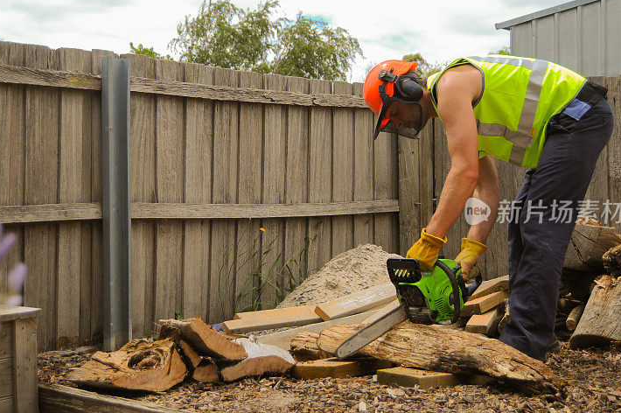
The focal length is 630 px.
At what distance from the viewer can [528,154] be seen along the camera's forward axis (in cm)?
390

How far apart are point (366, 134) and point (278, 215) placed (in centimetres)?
149

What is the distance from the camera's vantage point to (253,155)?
6.06 meters

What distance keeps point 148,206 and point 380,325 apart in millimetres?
2548

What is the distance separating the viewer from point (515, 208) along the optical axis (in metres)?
4.13

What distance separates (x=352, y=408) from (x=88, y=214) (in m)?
2.86

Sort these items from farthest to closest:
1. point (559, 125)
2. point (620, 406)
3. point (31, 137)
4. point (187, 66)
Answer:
point (187, 66) > point (31, 137) > point (559, 125) > point (620, 406)

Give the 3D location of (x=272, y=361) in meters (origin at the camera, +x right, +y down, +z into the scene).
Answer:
(-0.24, 0.98, 3.95)

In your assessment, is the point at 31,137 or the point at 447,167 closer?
the point at 31,137

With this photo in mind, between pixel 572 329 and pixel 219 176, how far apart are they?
3253 millimetres

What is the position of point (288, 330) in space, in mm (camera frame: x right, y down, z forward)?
(-176, 975, 4949)

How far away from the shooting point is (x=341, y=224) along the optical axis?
6.77 m

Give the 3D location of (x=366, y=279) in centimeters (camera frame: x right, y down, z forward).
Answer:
(54, 71, 611)

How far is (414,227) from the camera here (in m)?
7.07

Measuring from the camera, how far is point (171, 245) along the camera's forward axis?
557cm

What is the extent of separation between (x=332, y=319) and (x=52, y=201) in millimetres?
2395

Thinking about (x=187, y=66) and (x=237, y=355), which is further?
(x=187, y=66)

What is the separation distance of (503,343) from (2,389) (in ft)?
9.18

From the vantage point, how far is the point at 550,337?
3695mm

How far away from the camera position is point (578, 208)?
12.4 ft

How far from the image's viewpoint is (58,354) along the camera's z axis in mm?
4822

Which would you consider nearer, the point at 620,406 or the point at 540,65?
the point at 620,406

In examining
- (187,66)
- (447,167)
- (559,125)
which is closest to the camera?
(559,125)
